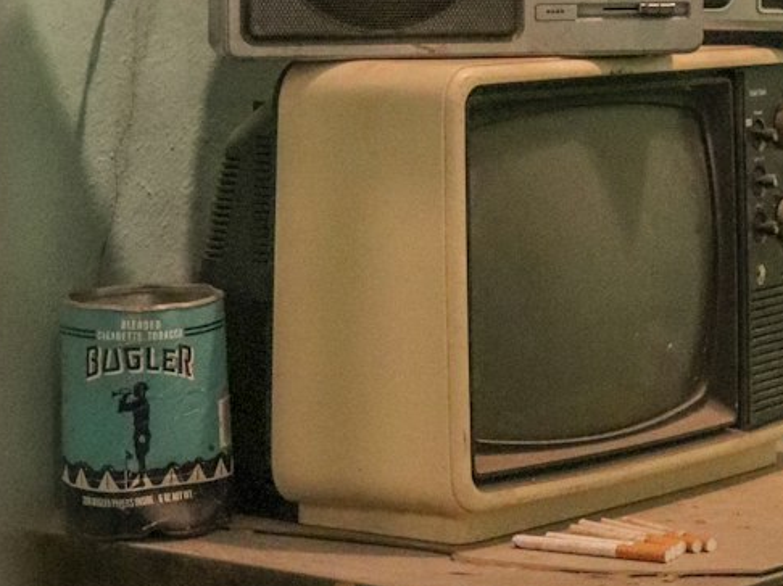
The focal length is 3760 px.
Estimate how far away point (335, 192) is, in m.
2.38
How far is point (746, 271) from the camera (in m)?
2.53
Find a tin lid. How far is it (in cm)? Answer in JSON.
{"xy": [144, 298], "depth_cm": 245.3}
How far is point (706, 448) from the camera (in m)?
2.52
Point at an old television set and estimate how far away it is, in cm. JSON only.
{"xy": [517, 284], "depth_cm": 240.4}
